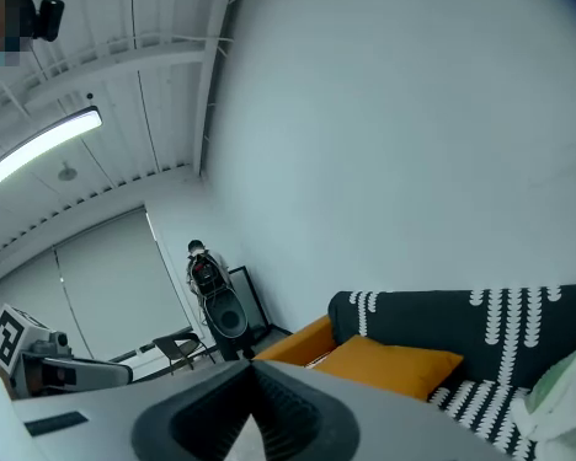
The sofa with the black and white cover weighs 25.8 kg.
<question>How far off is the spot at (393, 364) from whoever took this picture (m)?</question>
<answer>0.53</answer>
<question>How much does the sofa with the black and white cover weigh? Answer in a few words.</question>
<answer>25.8 kg</answer>
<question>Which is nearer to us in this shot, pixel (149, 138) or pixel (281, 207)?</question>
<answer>pixel (281, 207)</answer>
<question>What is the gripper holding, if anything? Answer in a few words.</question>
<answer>Nothing</answer>
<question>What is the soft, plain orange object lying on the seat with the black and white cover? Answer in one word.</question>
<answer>Pillow</answer>
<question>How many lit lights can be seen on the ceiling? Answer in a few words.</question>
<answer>One light</answer>
